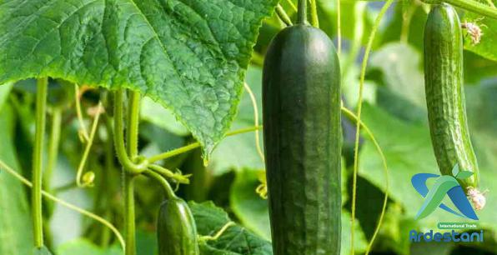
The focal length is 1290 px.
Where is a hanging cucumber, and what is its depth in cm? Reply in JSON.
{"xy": [448, 98], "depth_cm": 102.0}
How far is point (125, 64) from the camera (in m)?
0.919
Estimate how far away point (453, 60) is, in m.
1.031
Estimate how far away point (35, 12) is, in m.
0.957
